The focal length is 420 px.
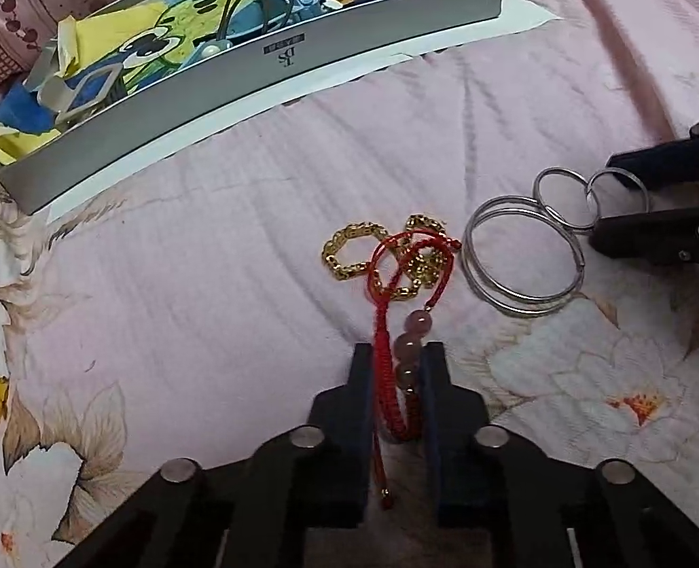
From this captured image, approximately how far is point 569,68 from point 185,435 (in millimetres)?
251

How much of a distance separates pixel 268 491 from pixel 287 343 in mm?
63

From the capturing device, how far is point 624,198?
13.8cm

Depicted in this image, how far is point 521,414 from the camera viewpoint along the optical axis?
10.5 cm

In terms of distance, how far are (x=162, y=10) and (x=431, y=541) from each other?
17.69 inches

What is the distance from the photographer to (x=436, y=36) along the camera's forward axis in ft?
0.74

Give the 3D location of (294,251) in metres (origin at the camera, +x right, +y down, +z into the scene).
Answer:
(-0.019, -0.011, 0.145)

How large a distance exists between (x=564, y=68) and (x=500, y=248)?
14.0 cm

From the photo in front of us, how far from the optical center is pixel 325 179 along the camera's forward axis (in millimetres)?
163

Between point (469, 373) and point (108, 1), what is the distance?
474mm

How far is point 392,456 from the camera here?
10.4 cm

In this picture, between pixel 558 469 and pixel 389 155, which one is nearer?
pixel 558 469

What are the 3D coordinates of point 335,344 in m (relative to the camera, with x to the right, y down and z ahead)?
(-0.004, 0.018, 0.125)

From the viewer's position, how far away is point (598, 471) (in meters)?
0.06

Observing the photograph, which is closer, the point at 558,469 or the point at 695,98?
the point at 558,469

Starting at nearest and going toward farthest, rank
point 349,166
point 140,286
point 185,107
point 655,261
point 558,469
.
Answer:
point 558,469
point 655,261
point 140,286
point 349,166
point 185,107

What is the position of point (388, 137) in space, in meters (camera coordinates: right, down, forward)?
(0.016, -0.063, 0.173)

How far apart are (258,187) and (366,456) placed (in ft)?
0.40

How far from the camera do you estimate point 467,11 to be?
223mm

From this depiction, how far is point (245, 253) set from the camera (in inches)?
5.78

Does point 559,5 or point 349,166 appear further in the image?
point 559,5

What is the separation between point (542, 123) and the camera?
166mm

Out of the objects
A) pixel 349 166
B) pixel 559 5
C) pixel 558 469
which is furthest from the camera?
pixel 559 5
